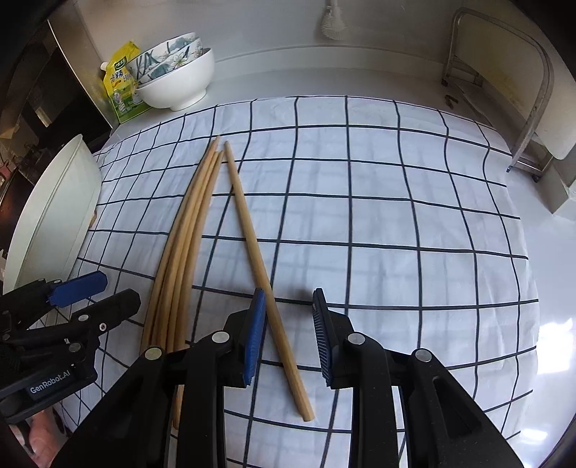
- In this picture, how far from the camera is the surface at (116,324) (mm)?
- I'd say 98 mm.
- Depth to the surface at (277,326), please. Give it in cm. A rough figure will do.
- Estimated at 12 cm.
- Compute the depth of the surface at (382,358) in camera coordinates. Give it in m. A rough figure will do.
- 0.06 m from the camera.
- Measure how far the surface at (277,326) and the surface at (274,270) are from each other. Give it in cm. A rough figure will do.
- Around 3 cm.
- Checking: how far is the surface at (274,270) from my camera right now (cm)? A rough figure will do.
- Looks like 14 cm.
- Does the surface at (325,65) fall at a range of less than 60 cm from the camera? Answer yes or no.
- yes
